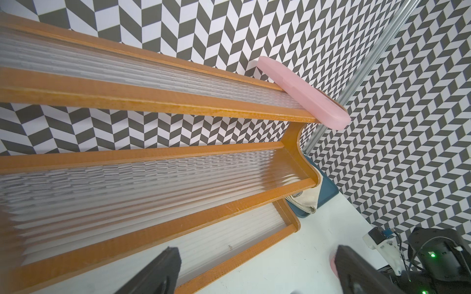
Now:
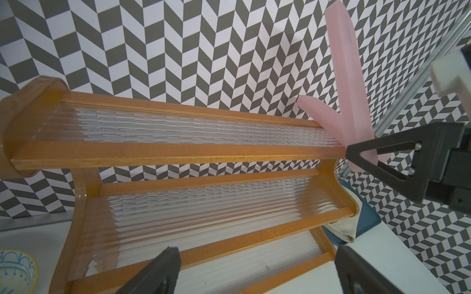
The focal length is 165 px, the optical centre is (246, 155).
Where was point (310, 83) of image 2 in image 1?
[272, 45]
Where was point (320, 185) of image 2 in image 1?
[283, 157]
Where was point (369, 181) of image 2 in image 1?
[329, 157]
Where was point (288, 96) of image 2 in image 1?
[248, 58]
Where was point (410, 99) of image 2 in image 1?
[365, 75]
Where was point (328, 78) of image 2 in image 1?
[291, 41]
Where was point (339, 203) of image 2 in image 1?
[302, 175]
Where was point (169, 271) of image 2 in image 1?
on the gripper
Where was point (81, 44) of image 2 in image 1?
out of view
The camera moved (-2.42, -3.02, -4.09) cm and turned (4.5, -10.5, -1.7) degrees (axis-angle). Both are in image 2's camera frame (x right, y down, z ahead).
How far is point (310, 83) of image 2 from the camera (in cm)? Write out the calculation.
In image 1: (272, 45)
Lens distortion: small, but non-square pixels can throw off triangulation
Depth by eye ≈ 39.8 cm
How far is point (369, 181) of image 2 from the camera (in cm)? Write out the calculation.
In image 1: (329, 157)
Lens distortion: small
Corrected for the turn = (329, 157) rotated by (-4.5, 10.5, 1.7) degrees = (372, 174)
Disparity in y = 174 - 181 = -7 px, too small to triangulate
Depth by eye ≈ 70.2 cm
